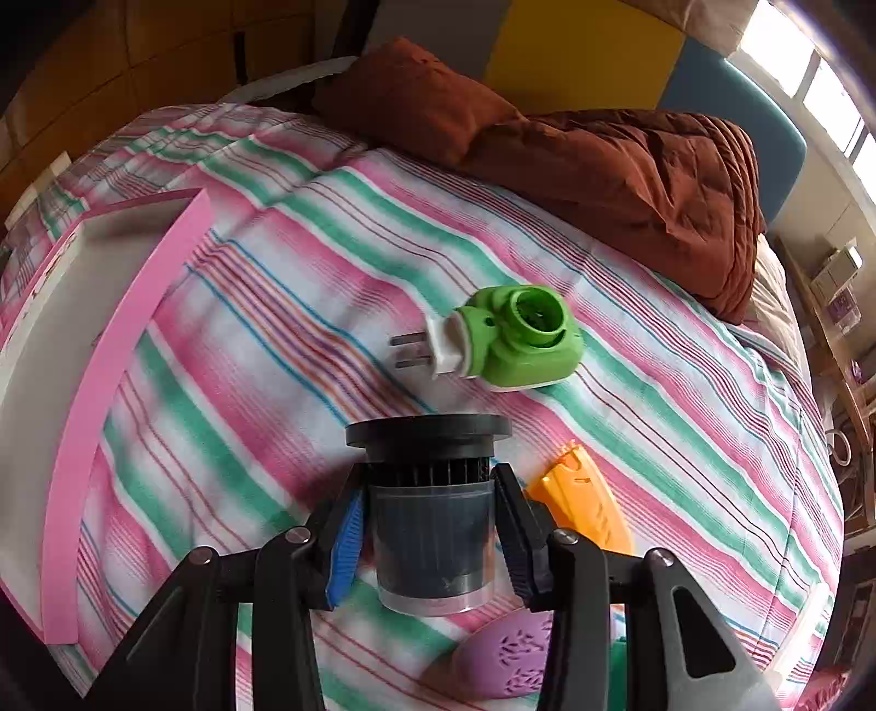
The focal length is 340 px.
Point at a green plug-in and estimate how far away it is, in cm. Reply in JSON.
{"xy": [512, 337], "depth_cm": 14.1}
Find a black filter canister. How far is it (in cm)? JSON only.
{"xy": [430, 484], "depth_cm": 9.8}
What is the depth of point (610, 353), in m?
0.19
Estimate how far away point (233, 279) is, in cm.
16.3
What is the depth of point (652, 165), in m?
0.21
